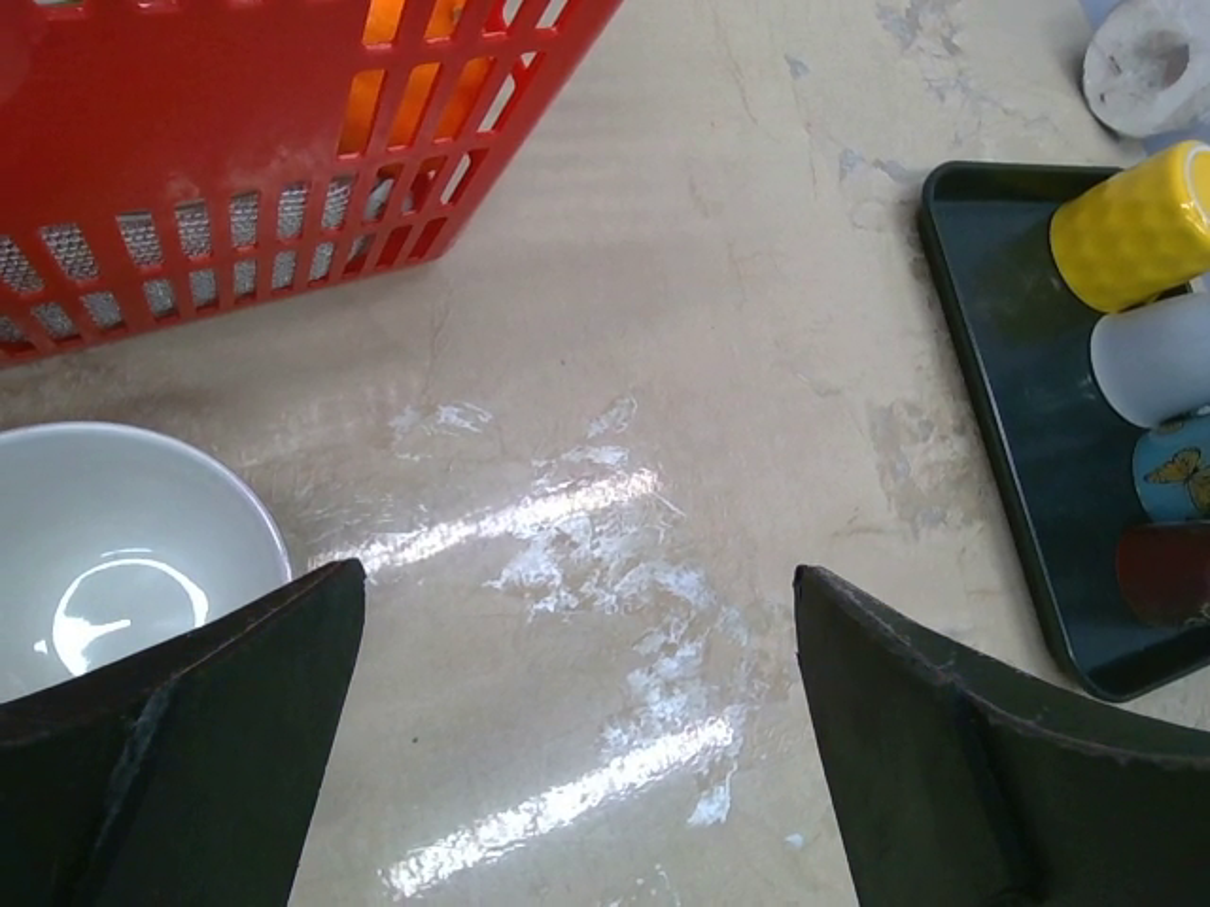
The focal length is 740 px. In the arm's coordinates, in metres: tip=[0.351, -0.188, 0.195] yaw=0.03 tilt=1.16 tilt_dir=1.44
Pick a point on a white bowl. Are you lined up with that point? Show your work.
White bowl: pixel (137, 539)
Spot straight below the gripper: (447, 633)
Error right in the picture ≈ -0.116 m
Error up in the picture ≈ 0.029 m
Picture right, in the arm's axes = (cos(yaw), sin(yaw)) = (cos(0.03), sin(0.03)) = (1.000, 0.030)
Picture up, in the arm's axes = (-sin(yaw), cos(yaw)) = (-0.030, 1.000)
Move = error right * picture right + error up * picture up = -0.116 * (1.000, 0.030) + 0.029 * (-0.030, 1.000) = (-0.117, 0.026) m
Target = tip + move = (0.351, -0.188) + (-0.117, 0.026) = (0.234, -0.162) m
Distance to move = sqrt((-0.117)^2 + 0.026^2) = 0.120 m
Lined up (within 0.02 m)? 0.120 >= 0.02, so no
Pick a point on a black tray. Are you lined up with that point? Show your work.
Black tray: pixel (1061, 448)
Spot straight below the gripper: (447, 633)
Error right in the picture ≈ 0.388 m
Error up in the picture ≈ 0.125 m
Picture right, in the arm's axes = (cos(yaw), sin(yaw)) = (cos(0.03), sin(0.03)) = (1.000, 0.030)
Picture up, in the arm's axes = (-sin(yaw), cos(yaw)) = (-0.030, 1.000)
Move = error right * picture right + error up * picture up = 0.388 * (1.000, 0.030) + 0.125 * (-0.030, 1.000) = (0.384, 0.137) m
Target = tip + move = (0.351, -0.188) + (0.384, 0.137) = (0.735, -0.051) m
Distance to move = sqrt(0.384^2 + 0.137^2) = 0.408 m
Lined up (within 0.02 m)? 0.408 >= 0.02, so no
